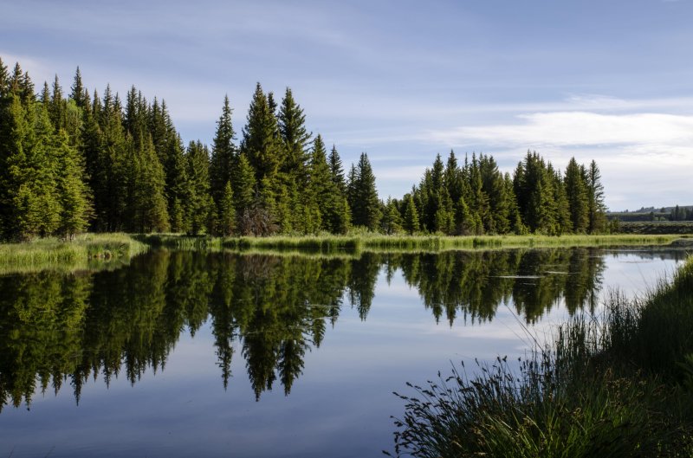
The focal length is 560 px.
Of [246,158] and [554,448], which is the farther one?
[246,158]

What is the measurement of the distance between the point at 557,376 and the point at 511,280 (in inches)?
712

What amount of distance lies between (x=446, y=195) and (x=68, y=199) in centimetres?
4572

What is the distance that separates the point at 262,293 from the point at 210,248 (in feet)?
101

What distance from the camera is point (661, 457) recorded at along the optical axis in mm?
4020

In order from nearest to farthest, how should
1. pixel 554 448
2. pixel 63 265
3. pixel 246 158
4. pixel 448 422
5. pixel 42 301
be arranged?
pixel 554 448 → pixel 448 422 → pixel 42 301 → pixel 63 265 → pixel 246 158

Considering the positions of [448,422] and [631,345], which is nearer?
[448,422]

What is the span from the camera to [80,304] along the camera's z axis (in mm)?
15938

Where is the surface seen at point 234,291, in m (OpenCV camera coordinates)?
(-3.90, 2.17, 19.30)

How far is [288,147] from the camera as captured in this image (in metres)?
62.3

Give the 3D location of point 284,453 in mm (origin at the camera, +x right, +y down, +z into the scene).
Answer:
(-693, 2509, 6211)

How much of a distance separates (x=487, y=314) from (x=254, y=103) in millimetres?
51406

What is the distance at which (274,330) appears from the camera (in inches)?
495

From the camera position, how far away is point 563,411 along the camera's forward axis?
159 inches

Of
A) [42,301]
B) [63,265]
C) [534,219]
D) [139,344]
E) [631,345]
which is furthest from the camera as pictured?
[534,219]

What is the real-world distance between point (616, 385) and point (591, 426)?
149cm

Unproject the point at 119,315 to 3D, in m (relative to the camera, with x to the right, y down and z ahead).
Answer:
(-5.83, 2.22, 14.25)

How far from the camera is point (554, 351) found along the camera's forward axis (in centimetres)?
843

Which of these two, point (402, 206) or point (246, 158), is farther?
point (402, 206)

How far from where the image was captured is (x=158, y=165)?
220ft

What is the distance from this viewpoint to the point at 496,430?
4191mm

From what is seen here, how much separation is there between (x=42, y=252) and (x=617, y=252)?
40.6 meters

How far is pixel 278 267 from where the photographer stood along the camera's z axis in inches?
1123
